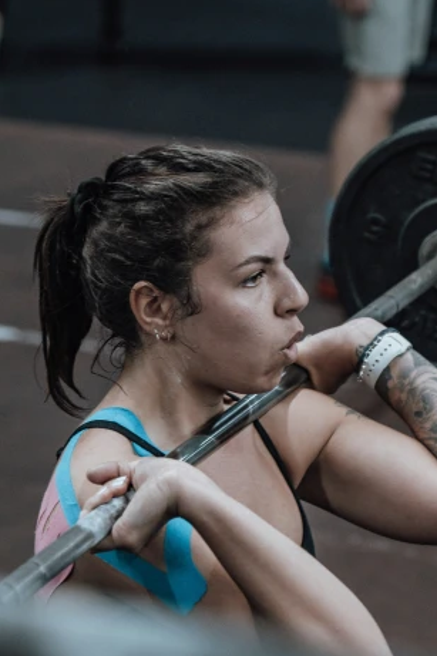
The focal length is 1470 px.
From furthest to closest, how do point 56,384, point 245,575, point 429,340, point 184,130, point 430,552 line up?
point 184,130 → point 430,552 → point 429,340 → point 56,384 → point 245,575

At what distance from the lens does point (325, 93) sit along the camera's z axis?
19.5 feet

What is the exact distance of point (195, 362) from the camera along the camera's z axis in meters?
1.43

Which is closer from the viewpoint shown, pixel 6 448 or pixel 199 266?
pixel 199 266

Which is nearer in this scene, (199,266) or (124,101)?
(199,266)

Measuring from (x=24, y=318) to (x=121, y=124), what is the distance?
5.77 ft

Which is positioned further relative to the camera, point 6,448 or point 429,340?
point 6,448

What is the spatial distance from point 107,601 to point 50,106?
4.45 m

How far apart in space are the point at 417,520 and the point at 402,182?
626 millimetres

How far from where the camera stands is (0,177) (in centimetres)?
482

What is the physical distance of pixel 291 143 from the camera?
5262mm

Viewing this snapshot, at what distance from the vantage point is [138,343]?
1.46 m

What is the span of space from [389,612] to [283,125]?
3.16 meters

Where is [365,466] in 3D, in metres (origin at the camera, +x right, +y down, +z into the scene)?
(0.15, 0.14, 1.52)

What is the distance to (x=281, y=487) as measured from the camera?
4.95 ft

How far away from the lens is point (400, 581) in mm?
2682

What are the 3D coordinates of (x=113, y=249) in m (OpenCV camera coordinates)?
(-0.10, -0.08, 1.43)

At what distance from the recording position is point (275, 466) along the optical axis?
1.52 m

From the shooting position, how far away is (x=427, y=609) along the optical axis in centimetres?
259

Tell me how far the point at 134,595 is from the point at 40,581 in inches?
9.9

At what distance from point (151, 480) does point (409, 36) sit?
9.29 ft

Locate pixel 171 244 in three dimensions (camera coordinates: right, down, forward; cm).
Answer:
(-4, -8, 140)

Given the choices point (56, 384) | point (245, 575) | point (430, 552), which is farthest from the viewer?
point (430, 552)
